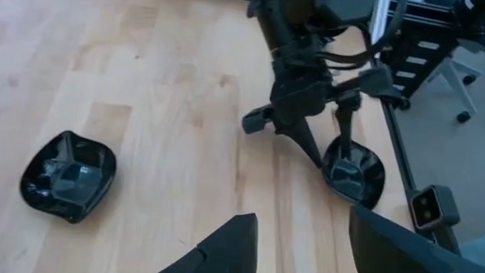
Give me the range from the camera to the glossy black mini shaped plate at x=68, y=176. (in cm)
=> Around 31.2 cm
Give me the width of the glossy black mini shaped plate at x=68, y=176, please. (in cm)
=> Around 8.2 cm
